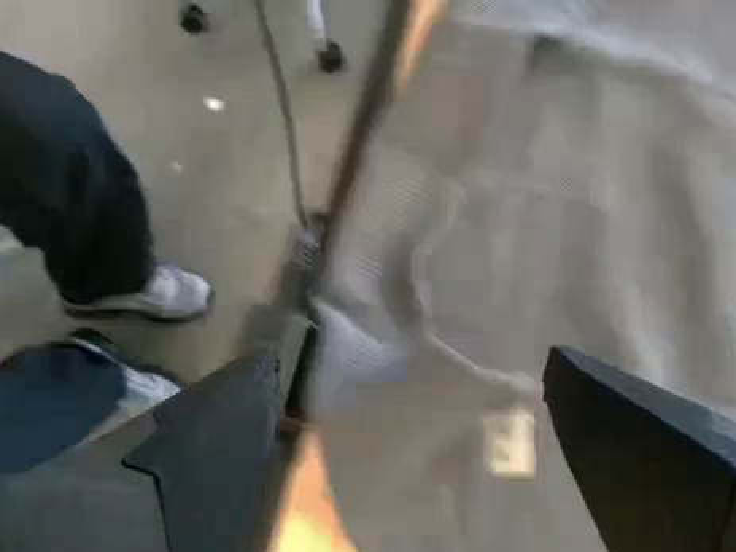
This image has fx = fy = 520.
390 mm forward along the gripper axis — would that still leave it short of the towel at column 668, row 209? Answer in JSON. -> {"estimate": false}
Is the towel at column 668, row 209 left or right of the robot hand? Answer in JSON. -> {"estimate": "right"}
